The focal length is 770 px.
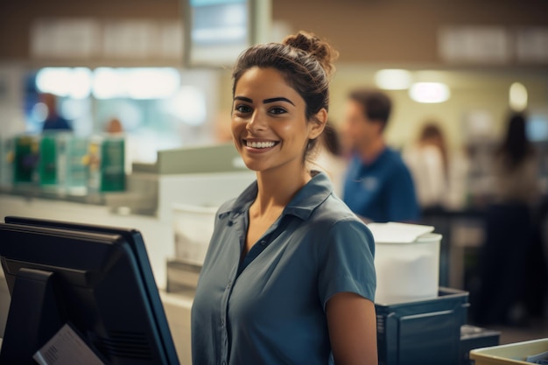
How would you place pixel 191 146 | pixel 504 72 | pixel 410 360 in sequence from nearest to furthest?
pixel 410 360, pixel 191 146, pixel 504 72

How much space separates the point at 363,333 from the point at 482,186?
5.89 meters

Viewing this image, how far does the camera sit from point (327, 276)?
5.19 ft

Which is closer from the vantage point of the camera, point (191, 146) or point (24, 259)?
point (24, 259)

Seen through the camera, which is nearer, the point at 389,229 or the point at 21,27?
the point at 389,229

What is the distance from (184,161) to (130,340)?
1.59 meters

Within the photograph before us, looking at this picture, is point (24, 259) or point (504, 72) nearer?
point (24, 259)

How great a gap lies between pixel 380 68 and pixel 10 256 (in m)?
6.04

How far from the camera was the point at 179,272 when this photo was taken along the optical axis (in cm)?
253

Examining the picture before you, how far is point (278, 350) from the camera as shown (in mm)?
1615

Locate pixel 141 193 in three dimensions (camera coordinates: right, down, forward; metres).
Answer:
(-0.51, 0.04, 2.95)

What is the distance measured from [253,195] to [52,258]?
0.60 m

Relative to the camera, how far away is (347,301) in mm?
1563

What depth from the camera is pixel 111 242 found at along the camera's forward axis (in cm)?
138

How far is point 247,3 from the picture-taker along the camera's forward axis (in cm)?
329

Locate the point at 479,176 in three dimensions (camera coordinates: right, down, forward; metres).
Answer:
(1.95, -0.06, 7.31)

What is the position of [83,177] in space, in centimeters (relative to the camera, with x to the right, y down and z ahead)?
(-83, -2, 338)

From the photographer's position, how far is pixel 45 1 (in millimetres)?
7559

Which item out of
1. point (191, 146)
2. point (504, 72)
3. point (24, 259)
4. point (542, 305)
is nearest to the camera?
point (24, 259)

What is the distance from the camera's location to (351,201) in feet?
13.1

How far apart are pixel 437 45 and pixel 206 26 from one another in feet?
14.2

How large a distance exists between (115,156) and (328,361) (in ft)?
5.61

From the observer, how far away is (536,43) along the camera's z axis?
7.58 metres
